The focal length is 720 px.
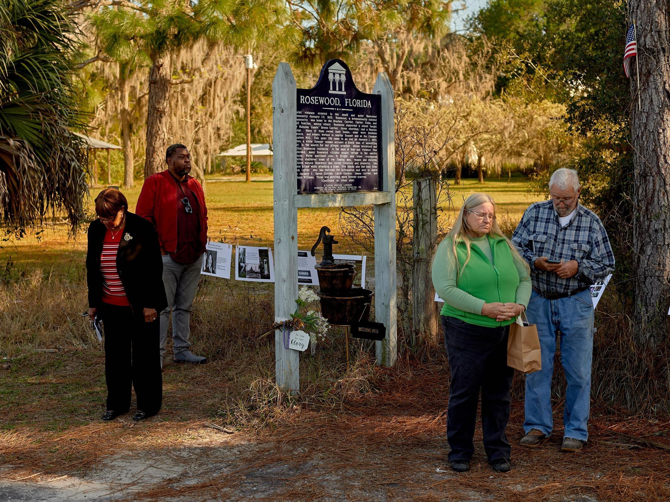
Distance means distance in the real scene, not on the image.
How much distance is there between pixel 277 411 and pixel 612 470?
2243 mm

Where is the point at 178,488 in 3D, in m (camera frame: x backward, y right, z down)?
(-3.99, -0.86, 1.31)

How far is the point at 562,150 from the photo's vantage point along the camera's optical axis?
23.5 m

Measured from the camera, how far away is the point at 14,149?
823 centimetres

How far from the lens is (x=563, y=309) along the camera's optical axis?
14.5 ft

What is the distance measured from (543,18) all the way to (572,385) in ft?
176

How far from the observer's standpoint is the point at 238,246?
729 centimetres

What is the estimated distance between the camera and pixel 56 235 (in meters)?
17.8

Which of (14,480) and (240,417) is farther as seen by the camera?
(240,417)

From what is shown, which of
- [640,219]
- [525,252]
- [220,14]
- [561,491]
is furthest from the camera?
[220,14]

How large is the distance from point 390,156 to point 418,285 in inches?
50.7

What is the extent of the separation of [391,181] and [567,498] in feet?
9.88

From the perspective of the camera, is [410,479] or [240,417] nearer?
[410,479]

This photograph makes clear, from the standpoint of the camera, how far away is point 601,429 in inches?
189

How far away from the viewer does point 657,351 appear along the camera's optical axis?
5242 millimetres

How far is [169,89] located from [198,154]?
59.1ft

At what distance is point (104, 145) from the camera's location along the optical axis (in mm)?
41250

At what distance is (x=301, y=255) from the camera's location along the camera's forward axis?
695 centimetres

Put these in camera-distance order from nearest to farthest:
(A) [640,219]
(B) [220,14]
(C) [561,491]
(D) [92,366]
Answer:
(C) [561,491] → (A) [640,219] → (D) [92,366] → (B) [220,14]

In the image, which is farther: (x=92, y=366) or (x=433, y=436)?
(x=92, y=366)

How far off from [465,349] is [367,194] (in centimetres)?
206

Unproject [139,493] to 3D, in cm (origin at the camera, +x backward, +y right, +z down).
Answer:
(-390, -106, 131)

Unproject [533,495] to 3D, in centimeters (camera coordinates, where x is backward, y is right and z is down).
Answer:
(-381, 105, 130)
